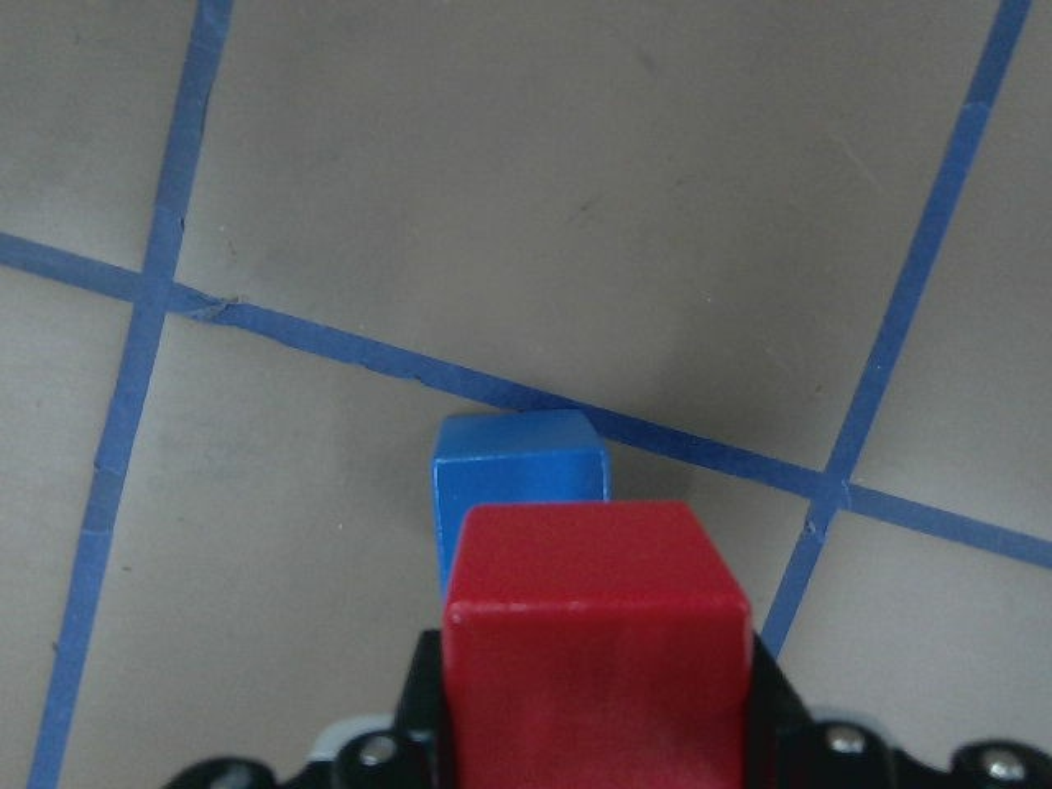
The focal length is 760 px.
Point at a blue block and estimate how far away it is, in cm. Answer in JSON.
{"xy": [535, 456], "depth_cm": 20.9}
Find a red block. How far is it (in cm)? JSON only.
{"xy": [597, 632], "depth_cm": 12.6}
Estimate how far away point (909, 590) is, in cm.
28.0
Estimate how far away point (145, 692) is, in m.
0.267
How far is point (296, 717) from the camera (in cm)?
27.3
